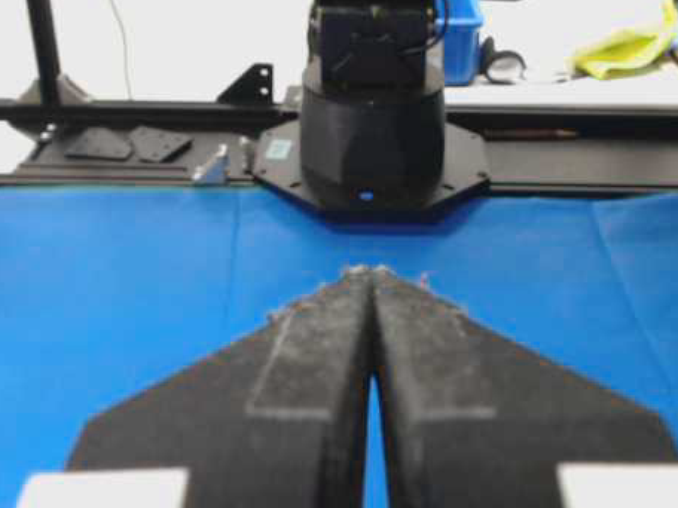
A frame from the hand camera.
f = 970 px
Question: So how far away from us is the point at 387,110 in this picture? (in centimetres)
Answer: about 66.4 centimetres

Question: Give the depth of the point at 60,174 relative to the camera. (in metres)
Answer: about 0.782 metres

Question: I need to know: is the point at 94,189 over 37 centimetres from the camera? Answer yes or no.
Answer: yes

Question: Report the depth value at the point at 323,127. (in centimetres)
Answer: about 68.7 centimetres

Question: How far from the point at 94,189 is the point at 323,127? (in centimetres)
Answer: about 19.9 centimetres

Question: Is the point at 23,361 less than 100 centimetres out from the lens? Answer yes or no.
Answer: yes

